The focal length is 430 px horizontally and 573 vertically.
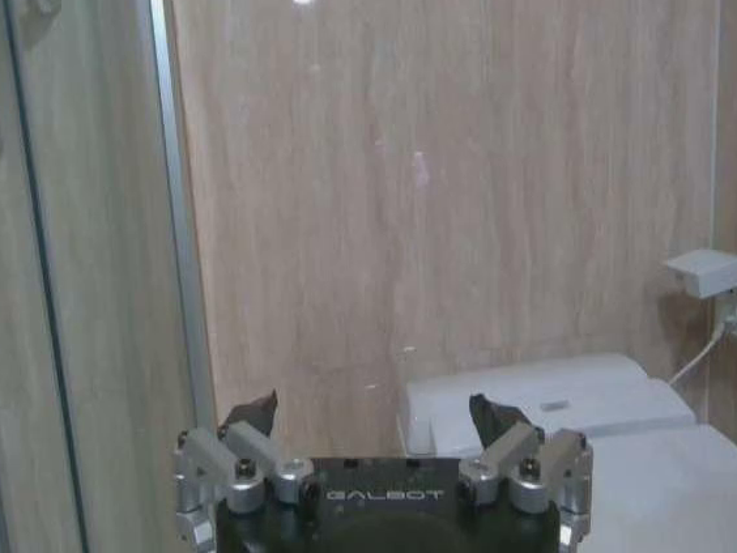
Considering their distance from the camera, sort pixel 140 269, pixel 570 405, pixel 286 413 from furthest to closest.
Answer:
pixel 286 413, pixel 140 269, pixel 570 405

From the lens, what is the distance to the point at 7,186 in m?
0.775

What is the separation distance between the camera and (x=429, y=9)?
824mm

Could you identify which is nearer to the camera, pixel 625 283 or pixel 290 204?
pixel 290 204

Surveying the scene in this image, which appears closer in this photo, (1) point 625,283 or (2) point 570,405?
(2) point 570,405

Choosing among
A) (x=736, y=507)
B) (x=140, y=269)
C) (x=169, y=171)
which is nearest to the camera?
(x=736, y=507)

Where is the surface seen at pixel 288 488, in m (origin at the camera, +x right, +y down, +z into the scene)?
(-0.026, 0.051, 0.135)

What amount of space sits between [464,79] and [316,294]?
0.435 metres

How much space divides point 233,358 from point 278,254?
0.613 ft

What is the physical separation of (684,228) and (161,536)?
44.89 inches

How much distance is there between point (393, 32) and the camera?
0.823 metres

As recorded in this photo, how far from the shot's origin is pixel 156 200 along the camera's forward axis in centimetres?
75.8

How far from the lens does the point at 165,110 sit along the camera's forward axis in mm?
776

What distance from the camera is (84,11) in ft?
2.079

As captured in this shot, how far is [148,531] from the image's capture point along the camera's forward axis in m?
0.711

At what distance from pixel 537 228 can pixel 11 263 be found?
3.427ft

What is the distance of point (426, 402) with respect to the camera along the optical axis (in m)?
0.735

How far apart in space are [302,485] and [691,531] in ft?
1.862

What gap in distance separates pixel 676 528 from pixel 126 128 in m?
0.893

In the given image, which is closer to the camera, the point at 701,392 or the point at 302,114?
the point at 302,114

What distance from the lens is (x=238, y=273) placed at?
0.843 metres

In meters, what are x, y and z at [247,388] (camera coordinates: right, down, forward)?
(-0.250, 0.175, 0.864)

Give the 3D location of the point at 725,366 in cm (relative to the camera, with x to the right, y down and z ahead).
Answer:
(76.0, 14.4, 90.9)
